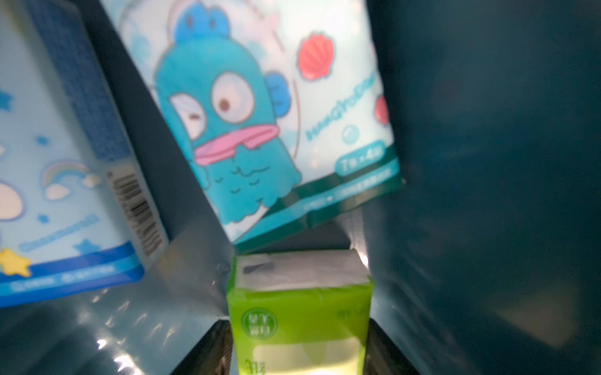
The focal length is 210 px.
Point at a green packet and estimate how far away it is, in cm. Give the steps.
Position in the image: (299, 296)
Edges: (229, 313), (369, 311)
Span in pixels = sqrt((369 - 229)^2 + (313 - 311)^2) = 140 px
True span ≈ 4.9 cm
Depth = focal length * true span / span in pixels = 210 * 4.9 / 140 = 7.3 cm
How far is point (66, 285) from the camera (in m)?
0.06
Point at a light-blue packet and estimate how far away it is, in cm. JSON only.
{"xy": [82, 231], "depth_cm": 6.0}
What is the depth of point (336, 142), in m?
0.06
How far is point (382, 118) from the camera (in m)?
0.06
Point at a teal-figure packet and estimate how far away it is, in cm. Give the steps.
Position in the image: (259, 74)
Edges: (170, 130), (370, 39)
Span in pixels = sqrt((370 - 170)^2 + (130 - 39)^2) = 220 px
True span ≈ 5.3 cm
Depth = focal length * true span / span in pixels = 210 * 5.3 / 220 = 5.1 cm
